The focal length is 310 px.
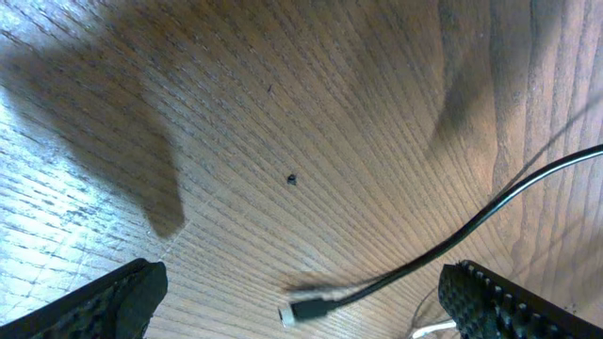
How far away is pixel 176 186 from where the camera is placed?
95 millimetres

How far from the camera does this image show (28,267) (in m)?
0.093

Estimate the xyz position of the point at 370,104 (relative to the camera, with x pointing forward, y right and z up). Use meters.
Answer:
(0.101, 0.022, 0.022)

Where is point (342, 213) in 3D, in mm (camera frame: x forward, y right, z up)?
(130, 16, -18)

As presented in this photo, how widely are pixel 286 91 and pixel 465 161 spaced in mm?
95

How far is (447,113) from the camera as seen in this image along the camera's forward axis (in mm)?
116

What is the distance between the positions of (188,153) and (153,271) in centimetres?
4.2

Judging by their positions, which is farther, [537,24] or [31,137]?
[537,24]

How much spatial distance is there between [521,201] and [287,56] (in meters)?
0.173

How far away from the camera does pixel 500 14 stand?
98 millimetres

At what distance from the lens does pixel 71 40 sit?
6.5 cm

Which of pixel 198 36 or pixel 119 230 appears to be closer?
pixel 198 36

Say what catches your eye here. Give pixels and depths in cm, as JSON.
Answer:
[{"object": "loose plug", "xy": [301, 311], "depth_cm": 16.2}]

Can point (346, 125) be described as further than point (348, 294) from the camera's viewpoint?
No

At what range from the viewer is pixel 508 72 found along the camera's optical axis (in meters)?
0.115

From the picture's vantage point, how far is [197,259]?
116 mm

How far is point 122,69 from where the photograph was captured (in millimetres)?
71

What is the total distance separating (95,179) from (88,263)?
0.115 ft
